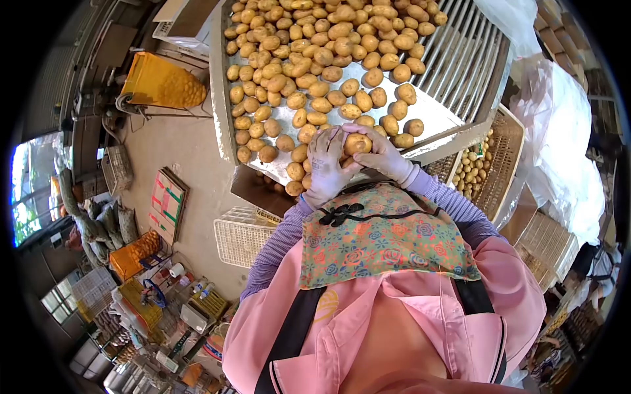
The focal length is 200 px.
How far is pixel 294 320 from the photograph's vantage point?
0.192 m

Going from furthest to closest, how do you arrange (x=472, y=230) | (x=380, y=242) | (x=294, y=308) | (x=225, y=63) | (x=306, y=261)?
(x=225, y=63) > (x=472, y=230) > (x=306, y=261) > (x=380, y=242) > (x=294, y=308)

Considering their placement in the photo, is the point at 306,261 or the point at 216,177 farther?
the point at 216,177

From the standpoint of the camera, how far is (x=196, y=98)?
1246 millimetres

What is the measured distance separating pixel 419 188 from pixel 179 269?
8.296ft

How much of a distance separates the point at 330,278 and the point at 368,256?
51 mm

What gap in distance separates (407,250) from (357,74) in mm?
495

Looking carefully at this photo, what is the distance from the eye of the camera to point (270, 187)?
3.303 feet

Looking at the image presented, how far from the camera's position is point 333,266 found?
23.5 cm

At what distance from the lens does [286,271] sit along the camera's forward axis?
281 mm

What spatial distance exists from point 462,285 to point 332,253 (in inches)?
6.69

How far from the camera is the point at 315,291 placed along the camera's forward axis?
218 mm

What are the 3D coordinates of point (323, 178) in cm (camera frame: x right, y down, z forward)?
(0.3, -3.4, 38.3)

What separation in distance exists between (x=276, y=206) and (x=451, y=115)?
0.764 metres

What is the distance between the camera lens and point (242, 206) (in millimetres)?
1559

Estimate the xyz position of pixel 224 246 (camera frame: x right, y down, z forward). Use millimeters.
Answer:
(-715, 362, 1323)

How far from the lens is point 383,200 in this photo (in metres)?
0.340

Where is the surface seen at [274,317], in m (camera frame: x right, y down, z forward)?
(-0.057, 0.145, 0.206)

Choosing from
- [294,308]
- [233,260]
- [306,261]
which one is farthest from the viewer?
[233,260]

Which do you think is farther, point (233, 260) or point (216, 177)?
point (216, 177)

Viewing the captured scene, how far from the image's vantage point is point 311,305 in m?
0.204

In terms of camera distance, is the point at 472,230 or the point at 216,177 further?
the point at 216,177

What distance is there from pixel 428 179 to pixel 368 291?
270 millimetres
